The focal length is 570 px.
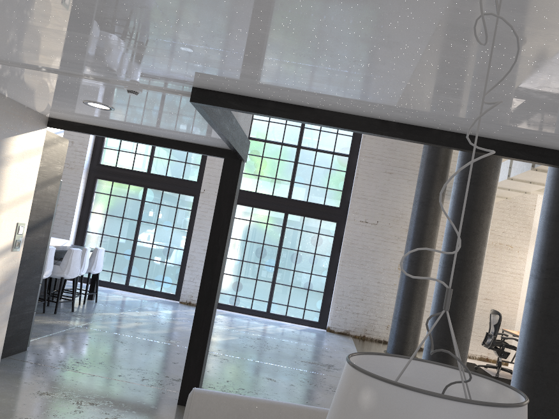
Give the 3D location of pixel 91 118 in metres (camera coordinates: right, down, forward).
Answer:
(-1.59, -0.77, 4.86)

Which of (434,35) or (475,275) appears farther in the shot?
(475,275)

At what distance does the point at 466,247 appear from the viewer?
6.70 m

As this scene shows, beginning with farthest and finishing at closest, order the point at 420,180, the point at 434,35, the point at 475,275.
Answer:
the point at 420,180, the point at 475,275, the point at 434,35

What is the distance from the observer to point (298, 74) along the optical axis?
255cm

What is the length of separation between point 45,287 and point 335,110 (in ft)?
20.2

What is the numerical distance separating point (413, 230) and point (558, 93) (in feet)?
25.9

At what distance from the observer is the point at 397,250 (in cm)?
1121

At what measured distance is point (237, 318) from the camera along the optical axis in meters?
10.7

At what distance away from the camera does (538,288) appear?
12.4 feet

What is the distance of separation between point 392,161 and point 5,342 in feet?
26.4

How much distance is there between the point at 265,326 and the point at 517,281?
199 inches

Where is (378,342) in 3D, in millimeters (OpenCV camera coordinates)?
(1957, 2617, 11018)

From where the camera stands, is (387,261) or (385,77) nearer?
(385,77)

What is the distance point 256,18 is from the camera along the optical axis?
201 centimetres

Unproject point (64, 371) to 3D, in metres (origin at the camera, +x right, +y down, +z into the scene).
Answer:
(-2.00, 1.51, 5.26)

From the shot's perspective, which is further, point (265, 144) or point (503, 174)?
point (265, 144)

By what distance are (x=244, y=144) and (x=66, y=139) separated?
211cm

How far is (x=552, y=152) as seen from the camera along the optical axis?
2.97m

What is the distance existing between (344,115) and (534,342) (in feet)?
6.76

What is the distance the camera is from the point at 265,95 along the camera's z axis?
3.03 m

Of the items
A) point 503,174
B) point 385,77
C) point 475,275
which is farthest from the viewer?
point 503,174

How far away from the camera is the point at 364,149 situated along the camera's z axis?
449 inches
